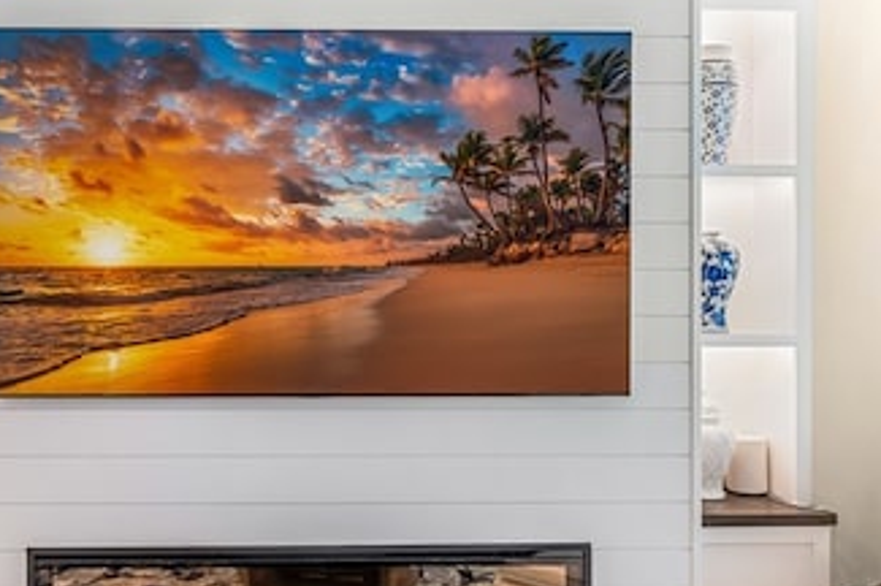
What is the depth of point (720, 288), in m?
2.900
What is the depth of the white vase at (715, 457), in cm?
286.9
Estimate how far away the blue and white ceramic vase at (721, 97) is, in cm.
288.7
